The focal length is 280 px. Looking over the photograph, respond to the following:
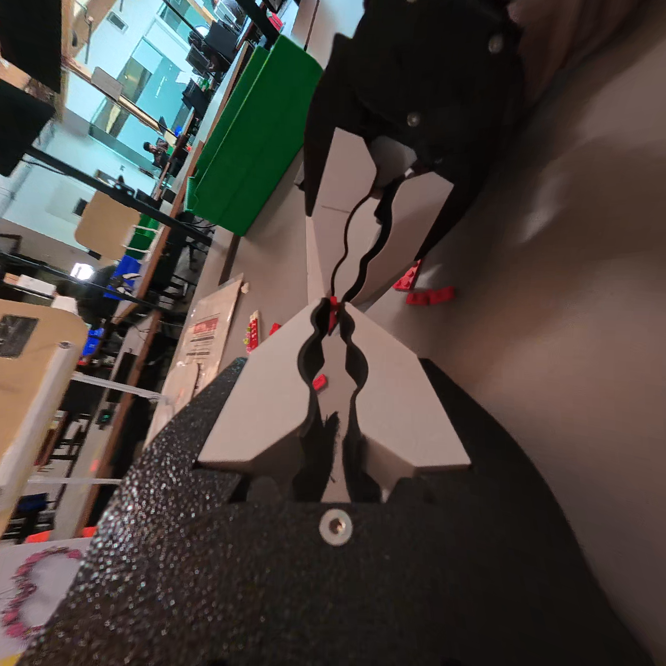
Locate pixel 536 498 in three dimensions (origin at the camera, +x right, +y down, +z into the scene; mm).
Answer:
(42, 34, 58)

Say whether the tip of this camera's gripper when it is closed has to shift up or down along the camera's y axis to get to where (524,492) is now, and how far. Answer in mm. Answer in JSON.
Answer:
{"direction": "down", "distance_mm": 49}

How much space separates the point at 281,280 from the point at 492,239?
0.818 feet

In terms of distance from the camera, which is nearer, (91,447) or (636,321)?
(636,321)

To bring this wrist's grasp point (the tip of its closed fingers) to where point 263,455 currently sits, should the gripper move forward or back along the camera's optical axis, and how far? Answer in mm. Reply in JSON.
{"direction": "back", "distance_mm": 87}

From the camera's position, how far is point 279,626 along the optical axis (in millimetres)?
39

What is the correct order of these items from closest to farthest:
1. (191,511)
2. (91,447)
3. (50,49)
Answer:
1. (191,511)
2. (50,49)
3. (91,447)

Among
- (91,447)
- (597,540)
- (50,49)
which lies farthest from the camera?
(91,447)

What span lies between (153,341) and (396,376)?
179.5 centimetres

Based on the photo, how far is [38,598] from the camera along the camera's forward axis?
336 millimetres

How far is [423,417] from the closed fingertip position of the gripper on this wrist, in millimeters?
89

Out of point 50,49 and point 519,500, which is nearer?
point 519,500

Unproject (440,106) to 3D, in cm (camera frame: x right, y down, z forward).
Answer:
(4.8, -10.0, 12.4)

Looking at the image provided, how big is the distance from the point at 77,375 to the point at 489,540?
1.864 ft

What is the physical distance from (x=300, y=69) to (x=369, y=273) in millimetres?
421

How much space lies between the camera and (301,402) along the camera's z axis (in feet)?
0.26

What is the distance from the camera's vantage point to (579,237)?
5.64 inches

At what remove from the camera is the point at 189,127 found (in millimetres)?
4494

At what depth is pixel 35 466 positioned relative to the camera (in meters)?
2.81

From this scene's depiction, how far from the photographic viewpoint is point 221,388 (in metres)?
0.08

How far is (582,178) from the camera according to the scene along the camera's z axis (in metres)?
0.15

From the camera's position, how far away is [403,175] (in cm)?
15.0

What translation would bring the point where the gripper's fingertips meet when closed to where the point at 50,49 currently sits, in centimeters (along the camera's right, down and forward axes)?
(-46.1, -44.8, 30.4)

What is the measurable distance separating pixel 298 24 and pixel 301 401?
139.6 centimetres

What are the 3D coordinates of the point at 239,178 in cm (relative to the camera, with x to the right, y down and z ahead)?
(-15.2, -25.3, 45.7)

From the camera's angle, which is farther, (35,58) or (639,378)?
(35,58)

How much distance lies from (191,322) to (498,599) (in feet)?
2.07
